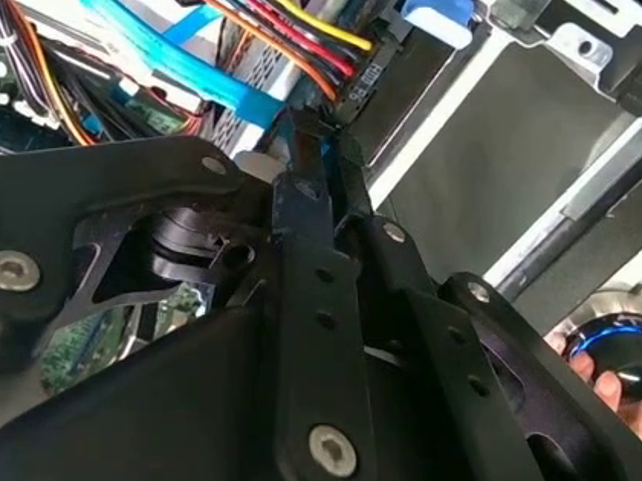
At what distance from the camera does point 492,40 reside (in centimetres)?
15.0

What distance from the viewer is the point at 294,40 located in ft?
0.473

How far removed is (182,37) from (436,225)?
0.128m

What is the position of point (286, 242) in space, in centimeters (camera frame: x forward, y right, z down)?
(9.5, -0.5, 0.0)

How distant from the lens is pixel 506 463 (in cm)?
7.7

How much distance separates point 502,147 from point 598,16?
9.9 cm

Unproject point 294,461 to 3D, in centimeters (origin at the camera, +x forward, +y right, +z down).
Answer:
(6.2, -0.3, 2.2)

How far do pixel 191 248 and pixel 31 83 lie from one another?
0.548ft

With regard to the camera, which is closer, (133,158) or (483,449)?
(483,449)

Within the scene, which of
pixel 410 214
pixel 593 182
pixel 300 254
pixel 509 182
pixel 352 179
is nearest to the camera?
pixel 300 254

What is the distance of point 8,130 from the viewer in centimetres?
27.6

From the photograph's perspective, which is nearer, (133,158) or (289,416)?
(289,416)

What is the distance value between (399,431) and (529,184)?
0.140 meters

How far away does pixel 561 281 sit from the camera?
0.582 ft

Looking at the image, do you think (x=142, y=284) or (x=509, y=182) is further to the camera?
(x=509, y=182)

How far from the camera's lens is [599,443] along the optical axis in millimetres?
97

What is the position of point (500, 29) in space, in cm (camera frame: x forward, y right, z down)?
(14.7, 4.3, -5.1)

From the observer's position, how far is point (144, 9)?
28.2 cm

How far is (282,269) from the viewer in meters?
0.089

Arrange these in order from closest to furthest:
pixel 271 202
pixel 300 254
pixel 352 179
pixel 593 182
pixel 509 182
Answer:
1. pixel 300 254
2. pixel 271 202
3. pixel 352 179
4. pixel 593 182
5. pixel 509 182

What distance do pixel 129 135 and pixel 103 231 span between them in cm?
16.8

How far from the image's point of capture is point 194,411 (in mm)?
69

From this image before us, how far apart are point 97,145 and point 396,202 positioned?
8.39 inches
